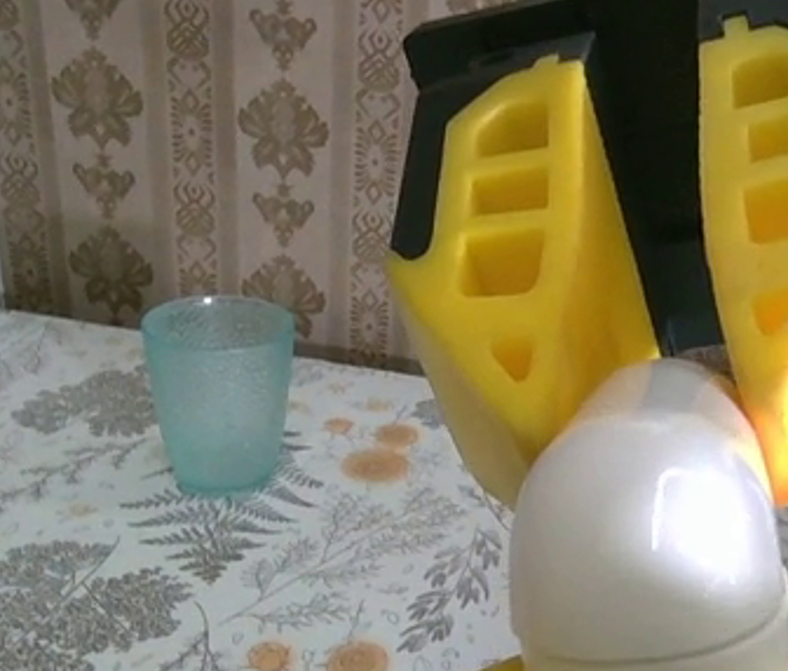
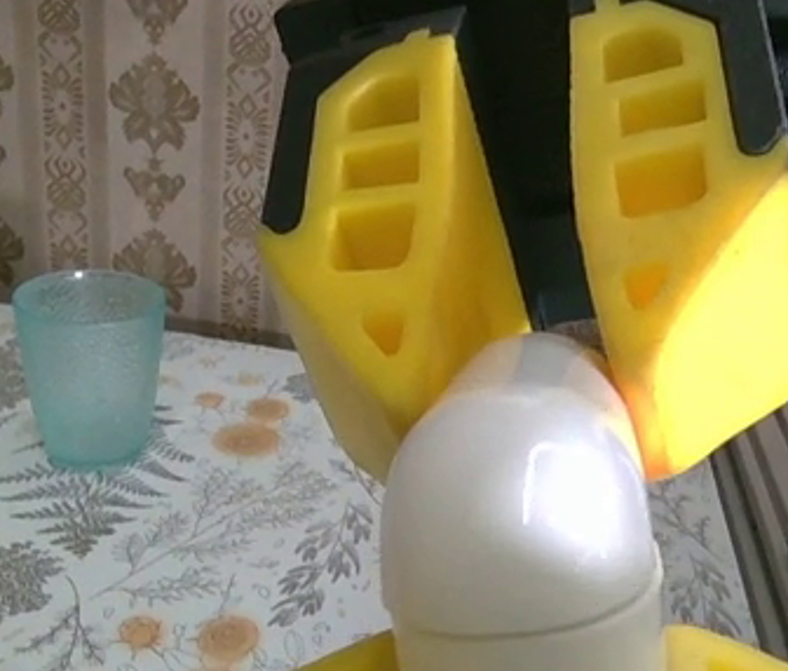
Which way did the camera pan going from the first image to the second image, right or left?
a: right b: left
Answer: a
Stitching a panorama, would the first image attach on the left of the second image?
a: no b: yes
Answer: b
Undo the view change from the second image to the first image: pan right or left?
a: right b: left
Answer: a
